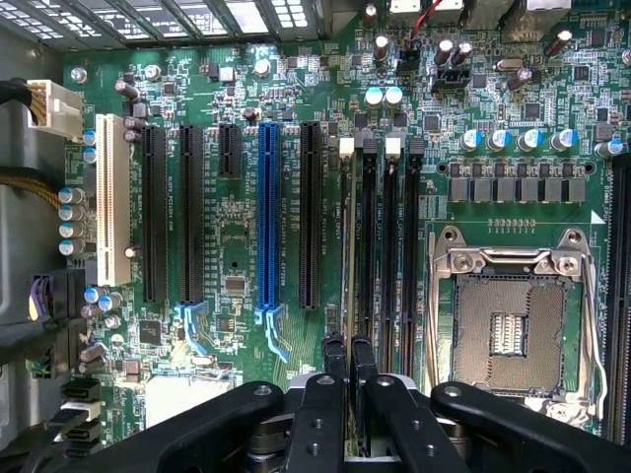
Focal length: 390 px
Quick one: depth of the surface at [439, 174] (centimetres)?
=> approximately 18.6 cm
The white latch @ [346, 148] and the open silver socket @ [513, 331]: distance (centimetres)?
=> approximately 11.7 cm
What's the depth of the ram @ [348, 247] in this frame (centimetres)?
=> approximately 18.9 cm
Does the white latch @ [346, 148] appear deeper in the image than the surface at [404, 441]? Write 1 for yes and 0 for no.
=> 1
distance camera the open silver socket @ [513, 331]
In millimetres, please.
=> approximately 184 mm
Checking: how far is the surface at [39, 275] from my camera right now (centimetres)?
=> approximately 18.6 cm
